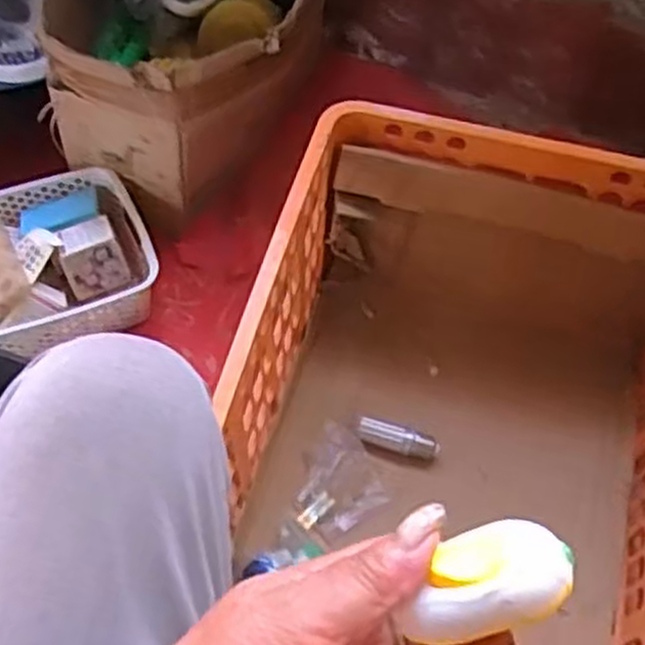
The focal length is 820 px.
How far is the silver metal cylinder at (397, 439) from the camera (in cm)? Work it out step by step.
Edge pixels: (355, 427), (438, 452)
Real size ≈ 9.0 cm
Apparent size = √((438 − 355)² + (452 − 427)²) = 87 px
Distance from the camera = focal length × real size ÷ apparent size = 820 × 9.0 ÷ 87 = 84.8 cm
